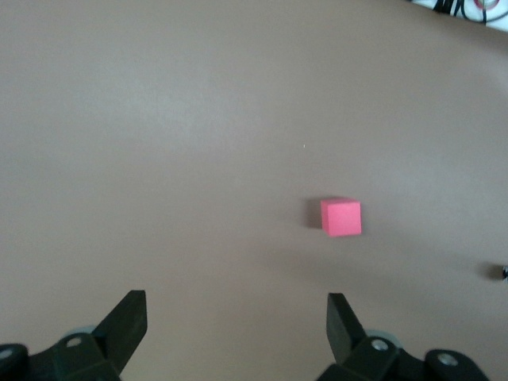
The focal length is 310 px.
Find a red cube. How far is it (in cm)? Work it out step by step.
Location: (341, 214)
Opposite edges: (321, 218), (360, 215)
Apparent size = √((360 - 321)² + (218 - 215)²) = 39 px
Actual size ≈ 7.1 cm
Distance from the camera = focal length × actual size / apparent size = 310 × 7.1 / 39 = 56.4 cm
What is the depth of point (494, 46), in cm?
58.0
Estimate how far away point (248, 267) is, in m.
0.637
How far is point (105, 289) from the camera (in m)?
0.647
